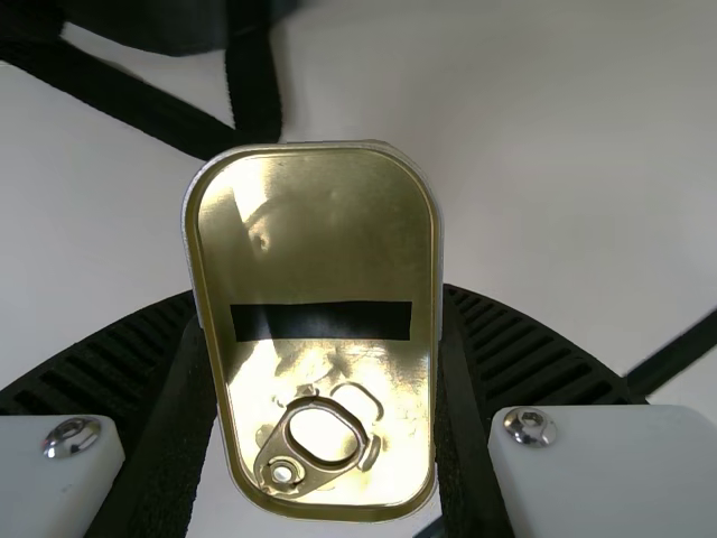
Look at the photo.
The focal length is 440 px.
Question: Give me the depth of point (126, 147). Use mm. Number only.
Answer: 241

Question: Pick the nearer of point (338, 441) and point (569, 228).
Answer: point (338, 441)

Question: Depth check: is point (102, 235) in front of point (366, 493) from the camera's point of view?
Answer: no

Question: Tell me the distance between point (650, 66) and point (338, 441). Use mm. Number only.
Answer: 243

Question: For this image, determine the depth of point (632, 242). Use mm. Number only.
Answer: 239

